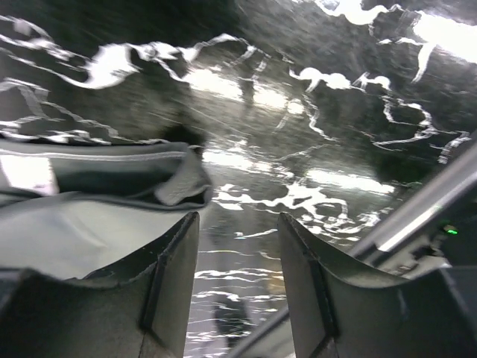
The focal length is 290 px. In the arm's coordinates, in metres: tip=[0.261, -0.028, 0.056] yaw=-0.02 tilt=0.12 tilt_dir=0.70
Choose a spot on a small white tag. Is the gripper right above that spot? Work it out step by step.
Small white tag: pixel (27, 173)
Spot straight below the gripper: (231, 154)
Offset right in the image ≈ -0.124 m
Offset up in the image ≈ 0.000 m
Image right, in the arm's axes = (cos(yaw), sin(yaw)) = (cos(-0.02), sin(-0.02)) = (1.000, -0.020)
Image up, in the arm's axes = (-sin(yaw), cos(yaw)) = (0.020, 1.000)
Move = offset right × image right + offset up × image up = -0.124 × (1.000, -0.020) + 0.000 × (0.020, 1.000) = (-0.124, 0.002) m
Target = tip + move = (0.261, -0.028) + (-0.124, 0.002) = (0.137, -0.026) m
Length of the move = √((-0.124)² + 0.002²) = 0.124 m
Lined up (within 0.02 m)? 0.124 ≥ 0.02, so no
